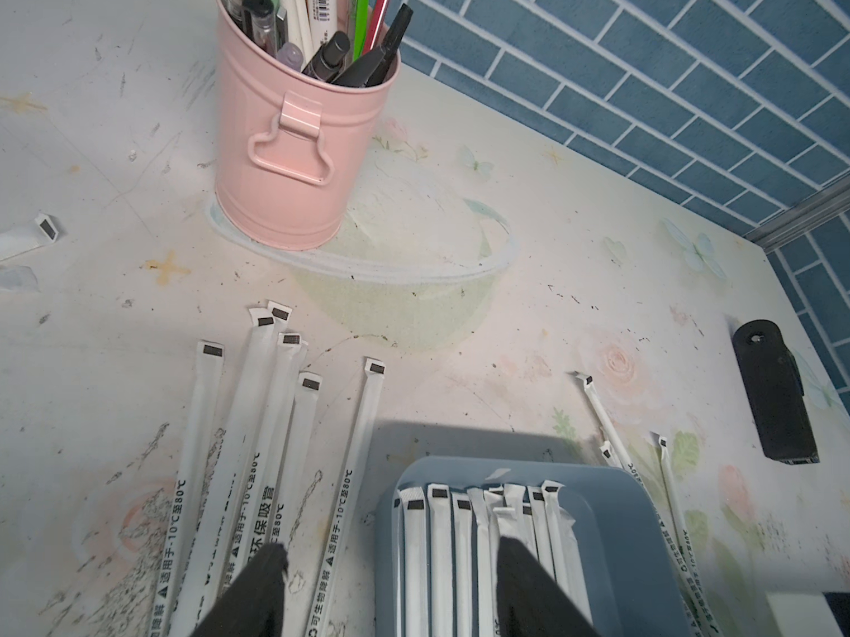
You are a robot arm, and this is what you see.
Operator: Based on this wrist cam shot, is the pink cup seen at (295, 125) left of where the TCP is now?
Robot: yes
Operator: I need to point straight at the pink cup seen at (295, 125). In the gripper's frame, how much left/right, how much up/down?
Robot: 4.5 centimetres left, 8.9 centimetres up.
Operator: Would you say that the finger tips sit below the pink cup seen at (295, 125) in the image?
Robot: Yes.
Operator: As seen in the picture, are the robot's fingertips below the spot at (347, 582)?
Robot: No.
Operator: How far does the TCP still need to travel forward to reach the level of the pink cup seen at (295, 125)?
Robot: 14.2 centimetres forward.
